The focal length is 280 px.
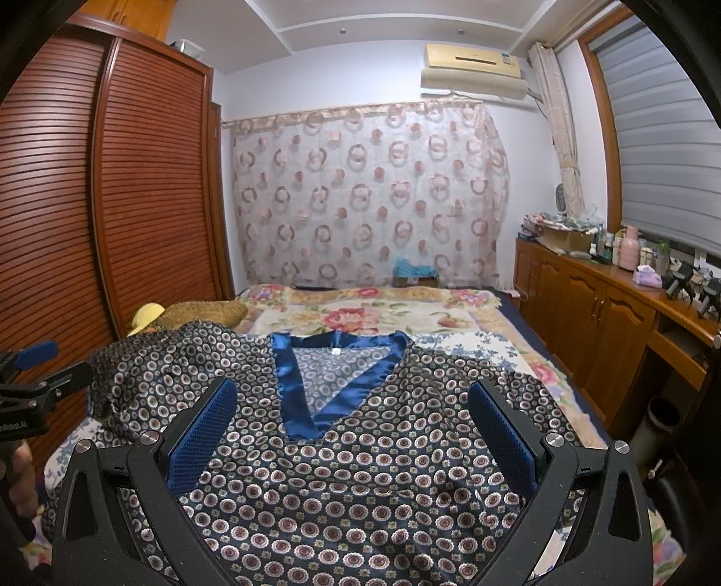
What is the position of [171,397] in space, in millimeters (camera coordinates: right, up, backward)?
(-254, -137, -308)

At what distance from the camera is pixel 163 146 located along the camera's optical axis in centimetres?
87.6

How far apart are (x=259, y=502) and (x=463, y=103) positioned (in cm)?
248.3

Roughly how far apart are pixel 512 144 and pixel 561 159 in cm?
44.4

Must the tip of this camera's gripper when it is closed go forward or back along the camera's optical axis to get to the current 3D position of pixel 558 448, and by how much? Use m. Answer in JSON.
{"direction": "back", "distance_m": 0.074}

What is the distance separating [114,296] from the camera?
2.368 ft

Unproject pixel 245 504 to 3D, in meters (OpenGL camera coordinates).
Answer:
(-0.098, -0.187, -0.187)

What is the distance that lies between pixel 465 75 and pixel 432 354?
7.207 feet

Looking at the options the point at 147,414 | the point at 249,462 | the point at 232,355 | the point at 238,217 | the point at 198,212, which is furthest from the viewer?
the point at 238,217

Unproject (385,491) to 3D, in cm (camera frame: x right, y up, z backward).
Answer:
(2.8, -16.9, -20.0)

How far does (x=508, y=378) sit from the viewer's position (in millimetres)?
339

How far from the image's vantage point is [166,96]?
0.783m

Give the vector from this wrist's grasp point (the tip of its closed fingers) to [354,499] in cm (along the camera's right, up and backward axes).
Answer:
(0.0, -13.6, -6.5)

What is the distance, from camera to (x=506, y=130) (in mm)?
1710

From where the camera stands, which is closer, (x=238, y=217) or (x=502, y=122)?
(x=502, y=122)

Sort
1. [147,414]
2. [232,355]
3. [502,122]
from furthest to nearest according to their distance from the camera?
[502,122] → [232,355] → [147,414]

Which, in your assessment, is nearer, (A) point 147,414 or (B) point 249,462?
(B) point 249,462

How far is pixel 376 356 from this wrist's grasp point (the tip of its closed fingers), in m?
0.302

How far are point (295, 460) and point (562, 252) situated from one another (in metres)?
1.802

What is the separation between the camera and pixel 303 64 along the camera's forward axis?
173.8 cm

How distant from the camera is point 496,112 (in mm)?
1671

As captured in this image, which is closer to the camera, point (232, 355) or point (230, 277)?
point (232, 355)

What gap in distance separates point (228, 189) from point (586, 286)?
2727mm

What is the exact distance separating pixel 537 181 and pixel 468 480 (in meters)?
2.454

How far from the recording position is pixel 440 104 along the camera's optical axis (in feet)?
5.656

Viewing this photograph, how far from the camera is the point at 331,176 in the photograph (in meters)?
2.048

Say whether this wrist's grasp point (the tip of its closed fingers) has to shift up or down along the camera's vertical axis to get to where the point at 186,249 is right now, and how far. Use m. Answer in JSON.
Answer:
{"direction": "up", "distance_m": 0.275}
